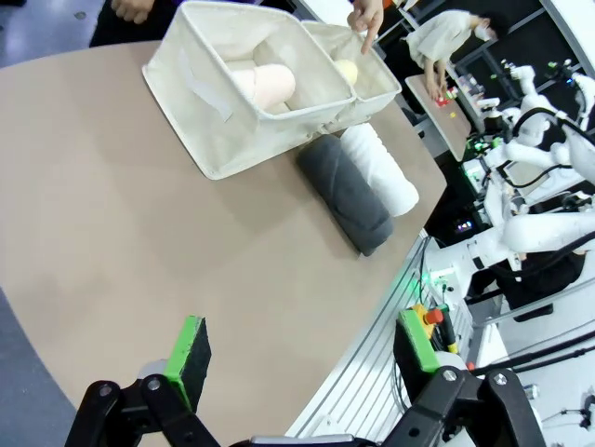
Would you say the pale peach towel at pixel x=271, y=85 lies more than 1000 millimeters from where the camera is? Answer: no
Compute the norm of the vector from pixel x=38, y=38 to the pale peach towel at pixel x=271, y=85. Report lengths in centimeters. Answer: Roughly 141.7 centimeters in a straight line.
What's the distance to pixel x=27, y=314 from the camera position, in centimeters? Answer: The camera is 23.8 centimeters from pixel x=27, y=314.
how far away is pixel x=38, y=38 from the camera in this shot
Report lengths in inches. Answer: It's roughly 40.6 inches from the lens.
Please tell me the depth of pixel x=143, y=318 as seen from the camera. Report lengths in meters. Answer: Roughly 0.317 meters.
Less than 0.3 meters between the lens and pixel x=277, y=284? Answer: no
